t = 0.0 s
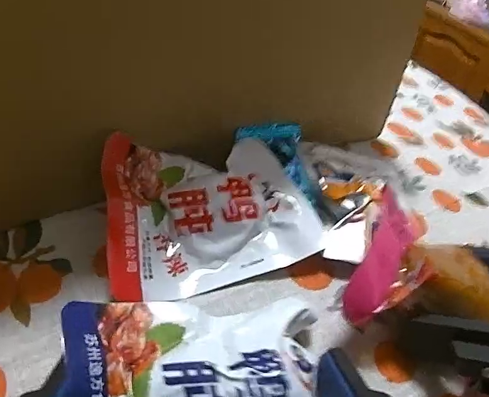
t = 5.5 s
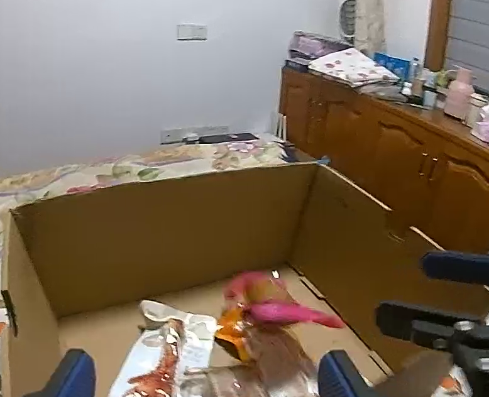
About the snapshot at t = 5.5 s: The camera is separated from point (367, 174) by 184 centimetres.
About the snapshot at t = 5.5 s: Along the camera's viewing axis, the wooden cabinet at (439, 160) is 143 centimetres out.
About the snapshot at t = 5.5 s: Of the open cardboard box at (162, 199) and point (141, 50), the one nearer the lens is the open cardboard box at (162, 199).
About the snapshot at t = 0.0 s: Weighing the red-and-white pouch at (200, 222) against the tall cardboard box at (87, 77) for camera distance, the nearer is the tall cardboard box.
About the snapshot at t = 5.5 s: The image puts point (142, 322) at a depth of 34 centimetres.
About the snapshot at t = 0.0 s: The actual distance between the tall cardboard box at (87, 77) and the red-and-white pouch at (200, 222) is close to 7 centimetres.
